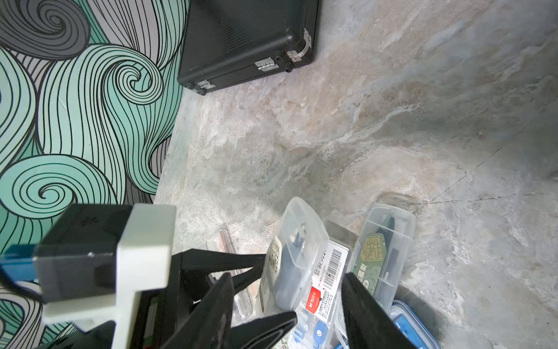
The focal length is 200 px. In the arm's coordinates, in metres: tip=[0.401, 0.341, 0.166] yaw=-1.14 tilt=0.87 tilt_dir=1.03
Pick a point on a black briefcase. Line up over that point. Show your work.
Black briefcase: at (247, 39)
Where the gripper would land: (357, 249)
Gap right in the image ≈ -0.124 m
Gap up in the image ≈ 0.273 m
Image right, in the arm's axes = (cos(yaw), sin(yaw)) = (cos(-1.14), sin(-1.14)) = (0.418, -0.909)
Image up, in the arm's axes = (-sin(yaw), cos(yaw)) = (0.909, 0.418)
Move = gap right × image right + gap up × image up = -0.124 × (0.418, -0.909) + 0.273 × (0.909, 0.418) = (0.196, 0.227) m
Target = tip + move = (0.401, 0.341) + (0.196, 0.227) = (0.597, 0.568) m
Distance to move = √(0.196² + 0.227²) = 0.300 m
Already lined up (within 0.02 m)? 0.300 ≥ 0.02, so no
